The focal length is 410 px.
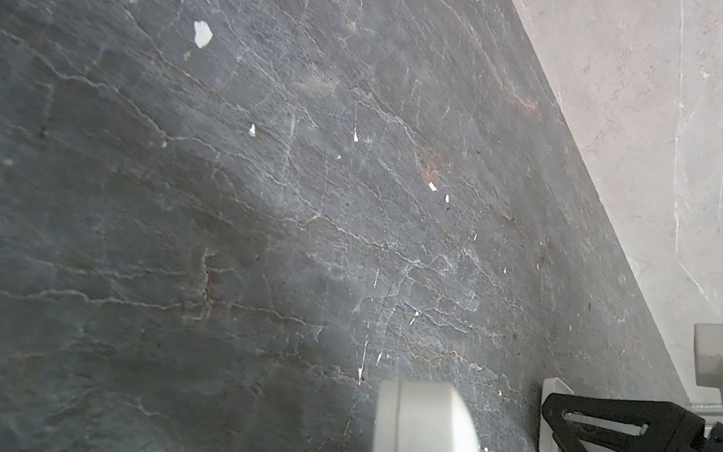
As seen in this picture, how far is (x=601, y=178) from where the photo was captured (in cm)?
50.7

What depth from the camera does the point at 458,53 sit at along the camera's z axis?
301 millimetres

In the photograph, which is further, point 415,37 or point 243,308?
point 415,37

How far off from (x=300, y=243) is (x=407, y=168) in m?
0.084

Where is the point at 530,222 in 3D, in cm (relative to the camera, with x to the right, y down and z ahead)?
(14.2, -0.3, 32.7)

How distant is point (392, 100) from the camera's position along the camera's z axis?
0.234 meters

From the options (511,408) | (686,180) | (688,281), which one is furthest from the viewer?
(688,281)

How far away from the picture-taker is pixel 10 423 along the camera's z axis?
4.27 inches

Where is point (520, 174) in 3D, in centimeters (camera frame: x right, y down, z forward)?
(13.5, -4.1, 33.2)

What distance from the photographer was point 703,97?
1.305 ft

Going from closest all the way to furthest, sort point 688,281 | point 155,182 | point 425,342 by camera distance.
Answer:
point 155,182 → point 425,342 → point 688,281

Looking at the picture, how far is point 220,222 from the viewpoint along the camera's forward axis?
15.3 cm

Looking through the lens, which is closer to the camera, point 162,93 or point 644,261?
point 162,93

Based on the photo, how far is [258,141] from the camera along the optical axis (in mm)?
171

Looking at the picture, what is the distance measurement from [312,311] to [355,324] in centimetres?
2.2

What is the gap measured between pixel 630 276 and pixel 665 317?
0.186m

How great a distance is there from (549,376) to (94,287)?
0.938ft

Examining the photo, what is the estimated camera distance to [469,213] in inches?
10.37

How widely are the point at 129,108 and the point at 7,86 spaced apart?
2.6cm

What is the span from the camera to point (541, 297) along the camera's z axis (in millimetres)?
311

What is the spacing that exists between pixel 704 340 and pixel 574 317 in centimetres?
13.4

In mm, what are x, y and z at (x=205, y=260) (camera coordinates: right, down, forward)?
(-49, 11, 146)

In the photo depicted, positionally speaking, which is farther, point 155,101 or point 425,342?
point 425,342
